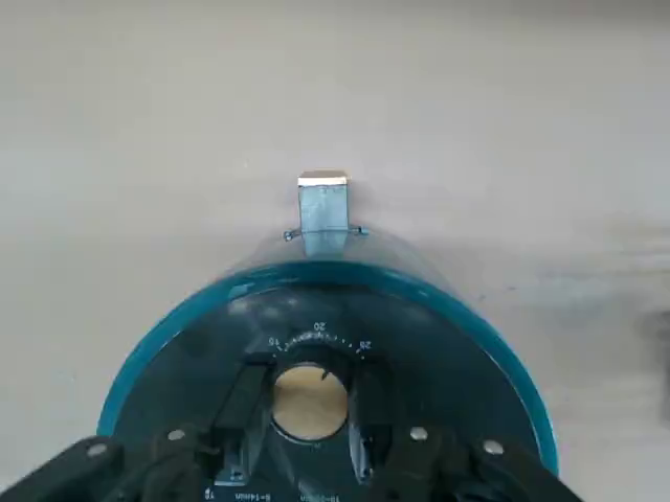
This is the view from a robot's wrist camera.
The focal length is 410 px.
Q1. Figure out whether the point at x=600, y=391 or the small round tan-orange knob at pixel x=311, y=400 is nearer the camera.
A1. small round tan-orange knob at pixel x=311, y=400

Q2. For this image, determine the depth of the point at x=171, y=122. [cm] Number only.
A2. 42.0

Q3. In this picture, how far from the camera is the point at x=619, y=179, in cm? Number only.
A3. 41.0

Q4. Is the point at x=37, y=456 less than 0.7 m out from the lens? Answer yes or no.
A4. yes

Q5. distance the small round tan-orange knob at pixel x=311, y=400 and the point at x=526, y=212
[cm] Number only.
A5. 34.9

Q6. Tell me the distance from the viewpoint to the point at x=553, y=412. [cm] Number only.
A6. 43.9

